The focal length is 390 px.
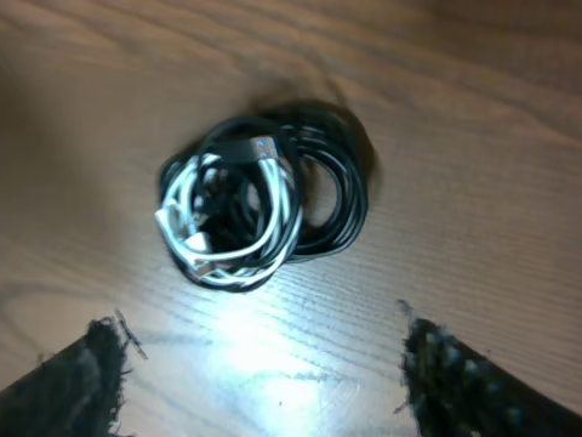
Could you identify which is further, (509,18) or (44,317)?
(44,317)

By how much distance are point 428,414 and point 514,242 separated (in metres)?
0.19

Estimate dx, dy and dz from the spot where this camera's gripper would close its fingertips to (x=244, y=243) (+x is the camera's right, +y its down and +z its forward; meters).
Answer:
(-0.020, -0.019, 0.147)

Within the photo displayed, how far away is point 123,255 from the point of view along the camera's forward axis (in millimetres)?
282

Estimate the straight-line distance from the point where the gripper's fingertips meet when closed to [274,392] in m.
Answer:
0.21

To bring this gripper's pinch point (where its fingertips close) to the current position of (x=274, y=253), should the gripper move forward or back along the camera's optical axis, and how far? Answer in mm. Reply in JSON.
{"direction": "forward", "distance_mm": 120}

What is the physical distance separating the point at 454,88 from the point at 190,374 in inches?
10.36

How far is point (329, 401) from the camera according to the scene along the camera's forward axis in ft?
0.92

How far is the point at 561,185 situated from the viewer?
236mm

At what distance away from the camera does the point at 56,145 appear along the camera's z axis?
0.894ft

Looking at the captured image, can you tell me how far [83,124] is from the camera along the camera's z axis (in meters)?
0.27

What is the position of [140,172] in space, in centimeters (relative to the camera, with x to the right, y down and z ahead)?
(-10.6, -3.2, 26.8)

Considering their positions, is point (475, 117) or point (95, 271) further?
point (95, 271)

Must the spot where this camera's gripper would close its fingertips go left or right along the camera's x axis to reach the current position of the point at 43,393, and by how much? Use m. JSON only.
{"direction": "left", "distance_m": 0.031}

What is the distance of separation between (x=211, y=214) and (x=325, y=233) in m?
0.07

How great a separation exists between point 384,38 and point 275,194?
0.11 metres

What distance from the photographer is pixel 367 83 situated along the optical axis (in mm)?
238

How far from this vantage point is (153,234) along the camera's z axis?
0.28m

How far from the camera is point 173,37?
24.8 centimetres

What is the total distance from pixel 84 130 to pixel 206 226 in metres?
0.12

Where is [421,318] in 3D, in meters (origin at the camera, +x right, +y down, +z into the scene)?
(0.083, 0.064, 0.261)

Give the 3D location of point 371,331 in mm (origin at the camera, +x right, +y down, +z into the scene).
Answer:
(53, 75, 266)

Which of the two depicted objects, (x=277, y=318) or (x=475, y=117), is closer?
(x=475, y=117)

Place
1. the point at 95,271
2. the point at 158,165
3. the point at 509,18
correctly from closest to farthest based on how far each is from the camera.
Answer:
the point at 509,18
the point at 158,165
the point at 95,271

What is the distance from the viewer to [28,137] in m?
0.28

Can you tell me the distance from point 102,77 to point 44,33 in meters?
0.05

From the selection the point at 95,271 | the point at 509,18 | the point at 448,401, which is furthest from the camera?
the point at 95,271
